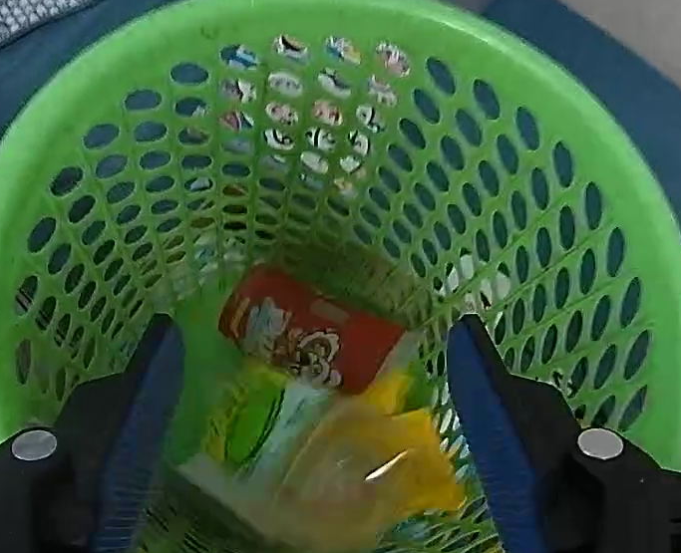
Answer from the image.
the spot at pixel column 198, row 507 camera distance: 0.318 metres
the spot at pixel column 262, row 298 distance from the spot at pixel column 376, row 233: 0.081 metres
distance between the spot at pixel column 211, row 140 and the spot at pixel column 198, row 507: 0.198 metres
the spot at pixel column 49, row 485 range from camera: 0.072 metres
